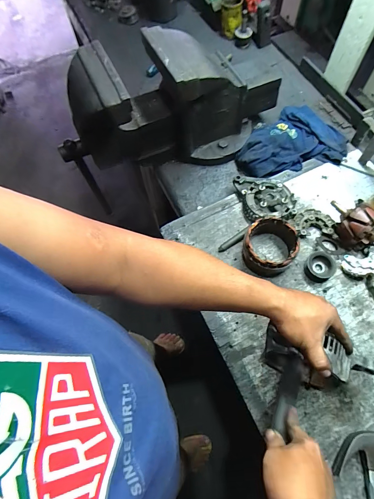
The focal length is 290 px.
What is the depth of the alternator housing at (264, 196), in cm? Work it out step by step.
Edges: (238, 199), (295, 199)
Actual size ≈ 13.9 cm
Size in the image = 295 − 238 = 57 px
Depth = focal length × actual size / size in the image = 290 × 13.9 / 57 = 70.7 cm
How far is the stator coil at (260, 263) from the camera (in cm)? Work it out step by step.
Edges: (270, 217), (270, 277)
Actual size ≈ 13.1 cm
Size in the image = 277 − 217 = 60 px
Depth = focal length × actual size / size in the image = 290 × 13.1 / 60 = 63.3 cm
